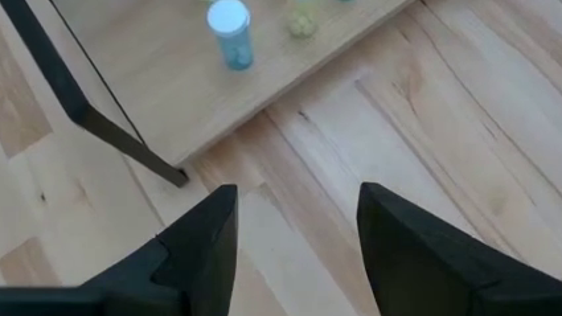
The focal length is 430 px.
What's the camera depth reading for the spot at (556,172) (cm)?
35.2
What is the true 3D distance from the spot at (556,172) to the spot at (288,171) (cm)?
21.3
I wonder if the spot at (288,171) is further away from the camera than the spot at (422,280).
yes
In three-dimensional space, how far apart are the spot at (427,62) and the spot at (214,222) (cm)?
34.2
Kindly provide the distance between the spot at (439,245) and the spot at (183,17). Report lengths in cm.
32.0
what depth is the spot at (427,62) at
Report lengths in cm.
37.8
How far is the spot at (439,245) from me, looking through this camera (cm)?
7.4
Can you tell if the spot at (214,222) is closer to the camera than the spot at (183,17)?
yes
